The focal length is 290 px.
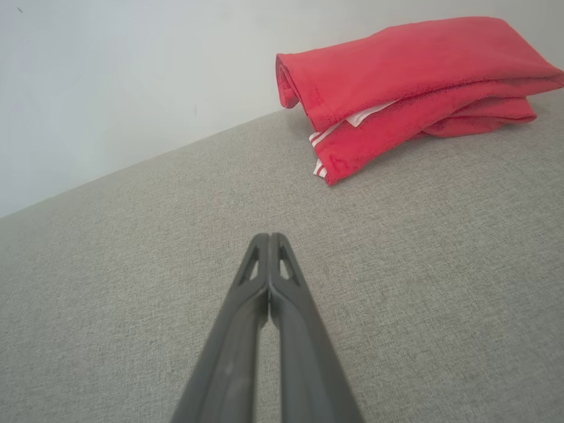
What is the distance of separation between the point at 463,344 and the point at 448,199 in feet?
0.307

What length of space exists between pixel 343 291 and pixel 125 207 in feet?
0.658

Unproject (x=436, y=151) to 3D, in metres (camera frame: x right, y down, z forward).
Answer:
(0.121, -0.047, 0.227)

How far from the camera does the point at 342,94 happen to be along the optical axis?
21.6cm

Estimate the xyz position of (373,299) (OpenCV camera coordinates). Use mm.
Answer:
(49, 48, 158)

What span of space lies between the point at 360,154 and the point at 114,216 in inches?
8.25

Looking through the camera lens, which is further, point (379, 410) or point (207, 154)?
point (207, 154)

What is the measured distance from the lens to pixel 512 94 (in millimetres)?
209

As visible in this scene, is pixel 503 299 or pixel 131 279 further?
pixel 131 279

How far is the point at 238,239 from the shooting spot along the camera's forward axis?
0.205m

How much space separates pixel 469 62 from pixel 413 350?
20.0 cm

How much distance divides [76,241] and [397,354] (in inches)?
9.79

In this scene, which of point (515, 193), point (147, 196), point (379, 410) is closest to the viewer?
point (379, 410)

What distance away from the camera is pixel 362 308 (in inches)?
6.15

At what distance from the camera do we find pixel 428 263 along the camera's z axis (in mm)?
164

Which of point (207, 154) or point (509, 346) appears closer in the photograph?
point (509, 346)

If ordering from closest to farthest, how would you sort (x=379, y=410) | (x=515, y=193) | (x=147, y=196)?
(x=379, y=410)
(x=515, y=193)
(x=147, y=196)

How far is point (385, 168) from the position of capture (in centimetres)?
22.6

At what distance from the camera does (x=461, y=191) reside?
194 mm

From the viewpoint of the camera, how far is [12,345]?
0.181 m

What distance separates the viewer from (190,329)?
0.166 metres

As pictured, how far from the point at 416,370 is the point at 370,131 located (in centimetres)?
15.7

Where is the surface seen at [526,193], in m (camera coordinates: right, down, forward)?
(0.155, -0.011, 0.182)
